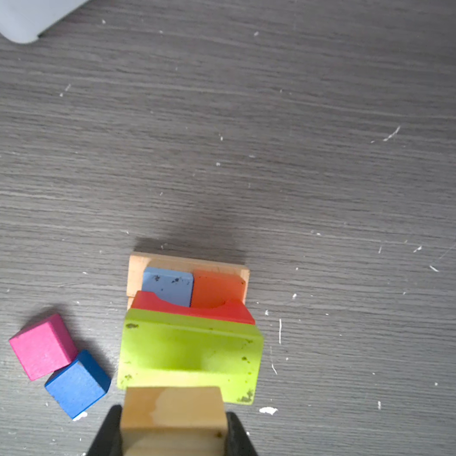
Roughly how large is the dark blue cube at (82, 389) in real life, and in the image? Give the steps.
Actual span: about 2.9 cm
Edges: (64, 367), (94, 403)
Span in pixels = sqrt((94 - 64)^2 + (403 - 367)^2) = 47 px
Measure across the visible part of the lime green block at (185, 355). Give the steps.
Actual span: about 5.9 cm
Edges: (120, 347), (259, 365)
Span in pixels = sqrt((259 - 120)^2 + (365 - 347)^2) = 140 px
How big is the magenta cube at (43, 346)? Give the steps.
Actual span: about 3.0 cm
Edges: (33, 326), (55, 370)
Span in pixels = sqrt((55 - 33)^2 + (370 - 326)^2) = 49 px
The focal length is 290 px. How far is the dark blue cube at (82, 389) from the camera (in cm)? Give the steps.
Distance = focal length * actual span / span in pixels = 290 * 2.9 / 47 = 17.9 cm
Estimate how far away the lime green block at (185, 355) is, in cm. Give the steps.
Distance = focal length * actual span / span in pixels = 290 * 5.9 / 140 = 12.2 cm
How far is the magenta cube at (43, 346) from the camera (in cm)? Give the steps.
Distance = focal length * actual span / span in pixels = 290 * 3.0 / 49 = 17.8 cm
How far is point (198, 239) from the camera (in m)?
0.186
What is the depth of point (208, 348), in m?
0.121
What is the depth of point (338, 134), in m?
0.176
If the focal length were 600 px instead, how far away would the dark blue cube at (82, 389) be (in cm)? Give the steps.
Distance = focal length * actual span / span in pixels = 600 * 2.9 / 47 = 37.0 cm
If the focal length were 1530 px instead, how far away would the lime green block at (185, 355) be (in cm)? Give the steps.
Distance = focal length * actual span / span in pixels = 1530 * 5.9 / 140 = 64.5 cm
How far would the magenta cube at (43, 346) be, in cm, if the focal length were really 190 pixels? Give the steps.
Distance = focal length * actual span / span in pixels = 190 * 3.0 / 49 = 11.6 cm
